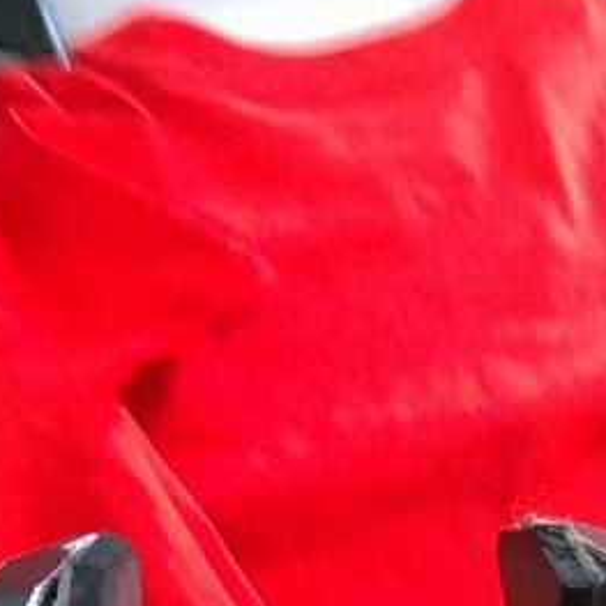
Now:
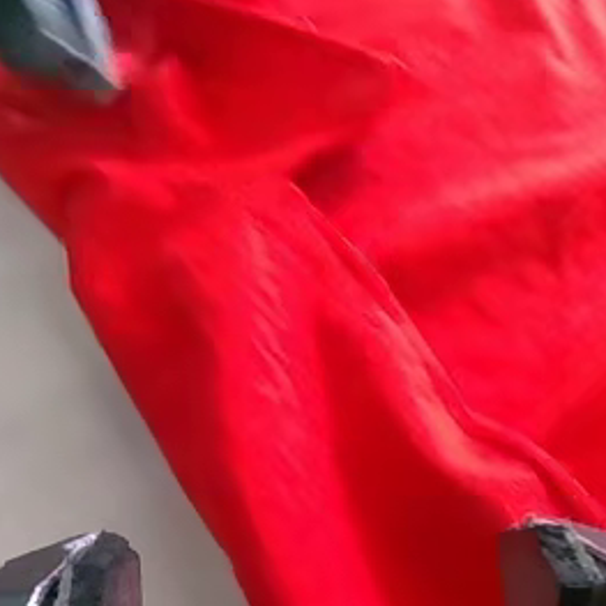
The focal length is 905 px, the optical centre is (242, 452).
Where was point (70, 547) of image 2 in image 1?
on the gripper
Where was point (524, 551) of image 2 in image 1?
on the gripper
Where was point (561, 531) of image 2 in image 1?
on the gripper
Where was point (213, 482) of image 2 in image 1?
out of view
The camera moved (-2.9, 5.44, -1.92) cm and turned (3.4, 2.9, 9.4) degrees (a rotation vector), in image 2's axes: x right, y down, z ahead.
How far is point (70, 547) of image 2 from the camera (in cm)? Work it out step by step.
Same point in image 1: it moves with the camera, so can't triangulate
Estimated depth ≈ 8.5 cm
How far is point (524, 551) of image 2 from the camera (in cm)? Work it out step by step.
Same point in image 1: it moves with the camera, so can't triangulate
Estimated depth ≈ 9.1 cm
